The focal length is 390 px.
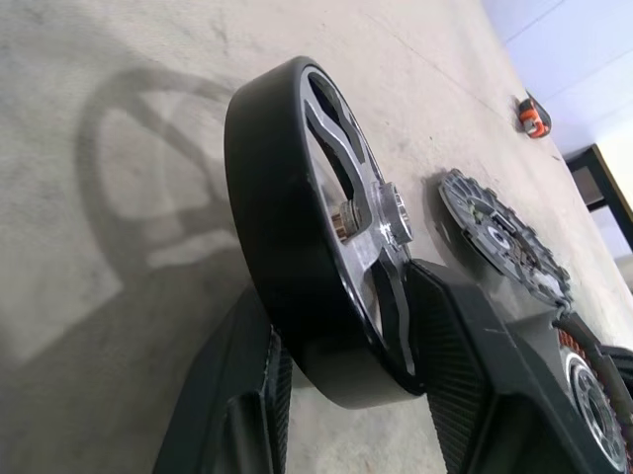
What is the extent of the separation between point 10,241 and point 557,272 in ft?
0.846

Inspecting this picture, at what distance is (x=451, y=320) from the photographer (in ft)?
0.223

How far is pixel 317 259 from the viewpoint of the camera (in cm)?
6.4

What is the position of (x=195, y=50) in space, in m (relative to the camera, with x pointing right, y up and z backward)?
(-0.044, 0.066, -0.136)

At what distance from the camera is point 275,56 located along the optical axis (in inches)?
6.64

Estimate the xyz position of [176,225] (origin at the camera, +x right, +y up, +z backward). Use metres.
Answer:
(-0.037, 0.003, -0.101)

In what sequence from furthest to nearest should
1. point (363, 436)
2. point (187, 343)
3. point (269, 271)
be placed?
point (363, 436)
point (187, 343)
point (269, 271)

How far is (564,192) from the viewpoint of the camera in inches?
20.92

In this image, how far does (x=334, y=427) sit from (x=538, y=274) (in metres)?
0.161

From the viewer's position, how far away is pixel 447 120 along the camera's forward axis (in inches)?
11.75

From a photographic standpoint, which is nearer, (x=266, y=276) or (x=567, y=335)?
(x=266, y=276)

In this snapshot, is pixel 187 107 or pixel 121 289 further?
pixel 187 107

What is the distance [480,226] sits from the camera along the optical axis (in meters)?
0.214

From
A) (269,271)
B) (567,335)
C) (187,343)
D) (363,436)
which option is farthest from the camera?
(567,335)

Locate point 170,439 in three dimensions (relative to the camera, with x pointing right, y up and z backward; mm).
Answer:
(-21, -28, -54)

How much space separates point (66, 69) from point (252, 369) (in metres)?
0.093

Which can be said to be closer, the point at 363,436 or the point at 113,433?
the point at 113,433

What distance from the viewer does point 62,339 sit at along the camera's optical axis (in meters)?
0.075

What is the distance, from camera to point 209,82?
134 millimetres

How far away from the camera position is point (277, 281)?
0.067m

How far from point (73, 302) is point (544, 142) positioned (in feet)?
2.214

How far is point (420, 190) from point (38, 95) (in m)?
0.177

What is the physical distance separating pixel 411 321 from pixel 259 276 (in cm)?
4.1
